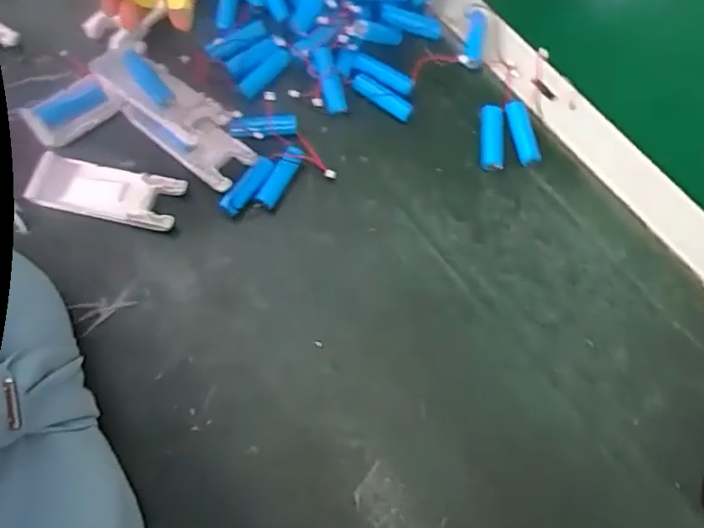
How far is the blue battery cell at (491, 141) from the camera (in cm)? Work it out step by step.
Edges: (491, 104), (491, 170)
Real span ≈ 5.1 cm
Span in pixels = 170 - 104 = 66 px
Focal length ≈ 600 px
Depth = focal length · real span / span in pixels = 600 · 5.1 / 66 = 46.4 cm
